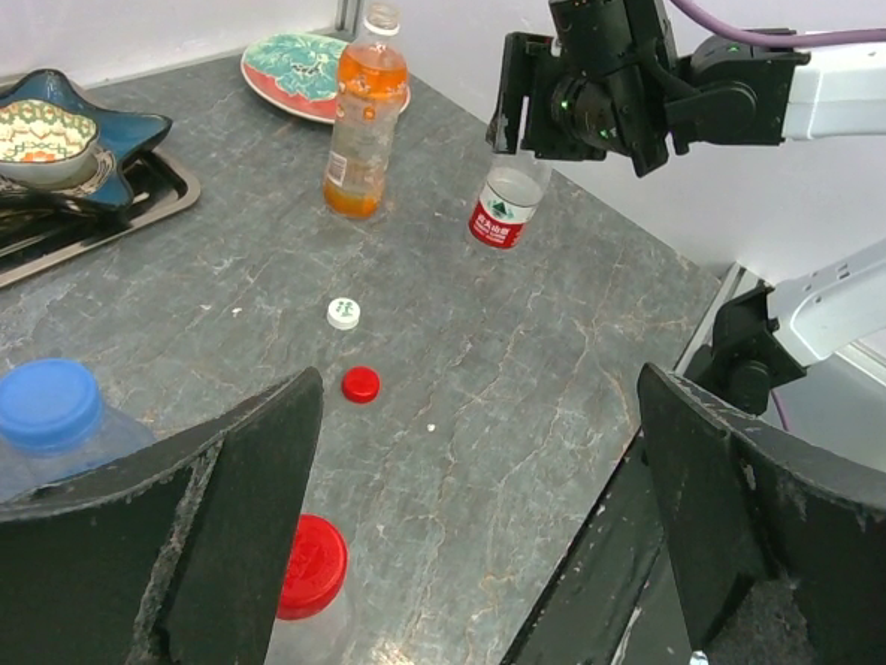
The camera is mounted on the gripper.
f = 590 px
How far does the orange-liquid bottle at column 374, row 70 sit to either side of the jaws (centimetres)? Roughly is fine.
Left: 10 centimetres
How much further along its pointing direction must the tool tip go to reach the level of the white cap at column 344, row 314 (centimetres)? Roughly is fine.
26 centimetres
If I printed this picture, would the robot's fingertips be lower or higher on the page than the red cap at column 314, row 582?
Higher
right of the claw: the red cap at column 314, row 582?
No
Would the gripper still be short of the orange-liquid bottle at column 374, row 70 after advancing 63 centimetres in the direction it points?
No
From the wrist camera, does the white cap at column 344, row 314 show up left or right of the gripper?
Left
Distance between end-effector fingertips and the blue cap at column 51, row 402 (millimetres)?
167 millimetres
